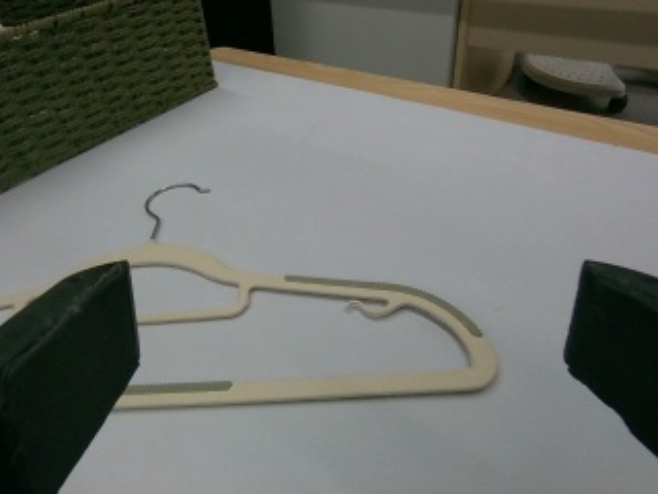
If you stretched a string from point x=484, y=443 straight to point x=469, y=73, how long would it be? 1538 millimeters
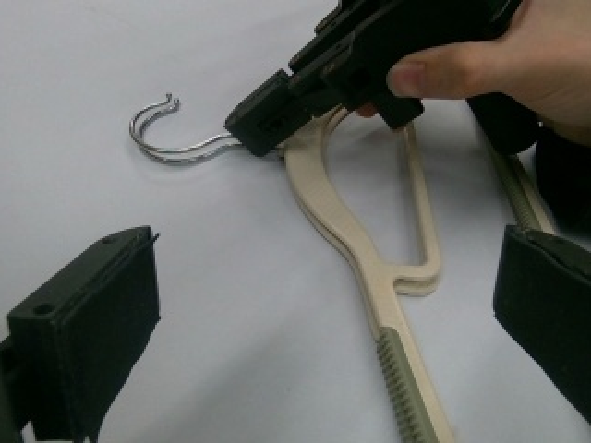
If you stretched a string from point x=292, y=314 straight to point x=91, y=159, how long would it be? 127 millimeters
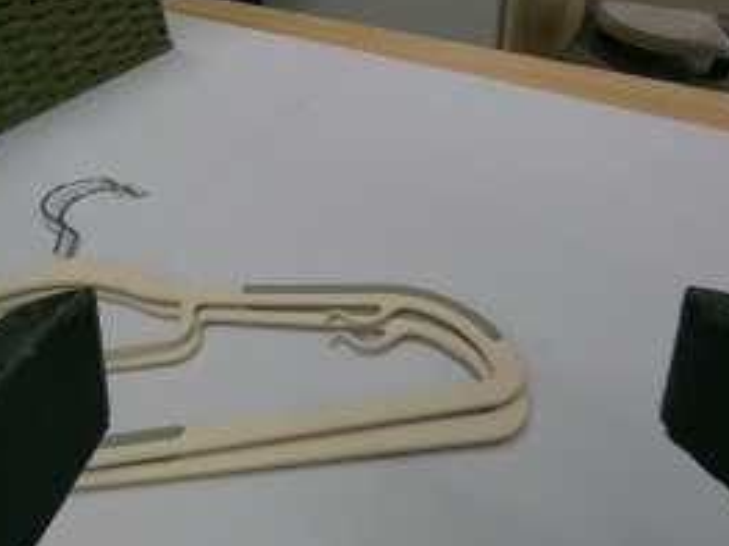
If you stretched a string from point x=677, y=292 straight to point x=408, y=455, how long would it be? 147 millimeters
